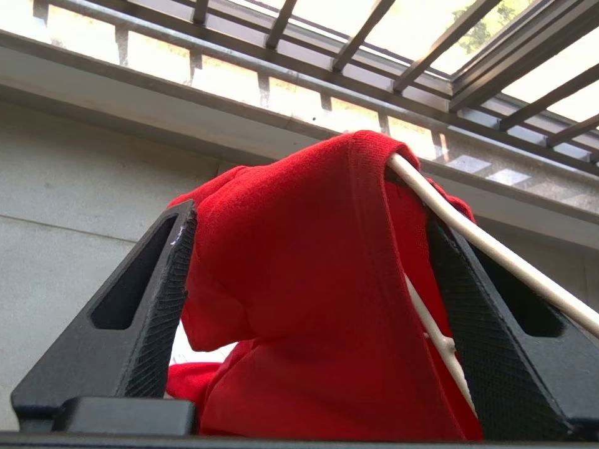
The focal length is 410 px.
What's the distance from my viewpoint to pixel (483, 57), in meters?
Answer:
0.811
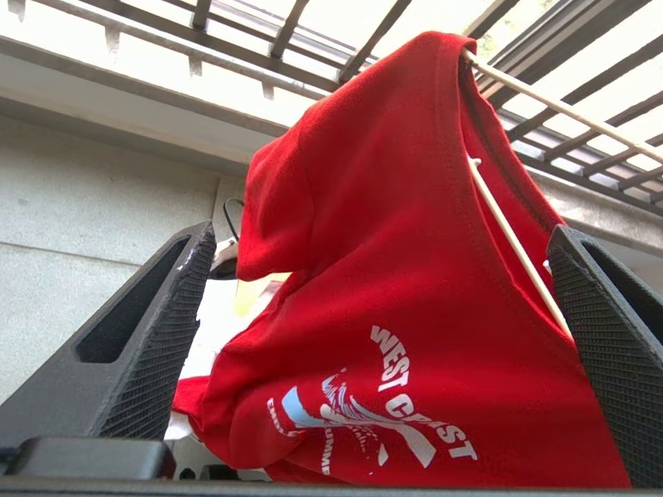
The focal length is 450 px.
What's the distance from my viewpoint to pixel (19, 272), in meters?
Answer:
0.782
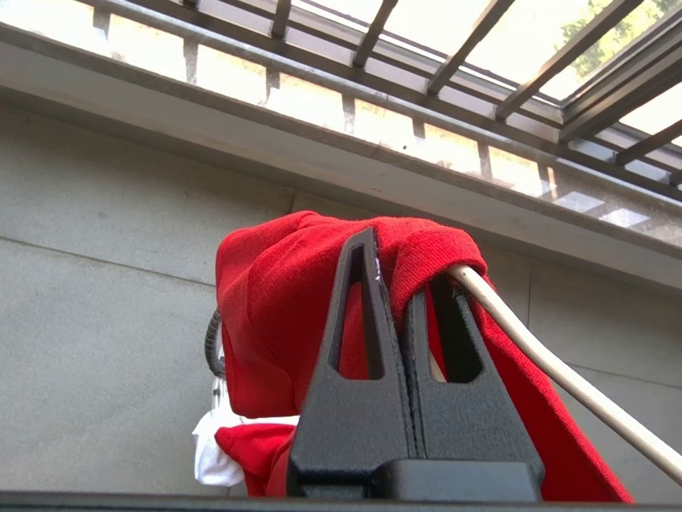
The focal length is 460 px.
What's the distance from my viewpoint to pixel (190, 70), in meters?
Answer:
0.661
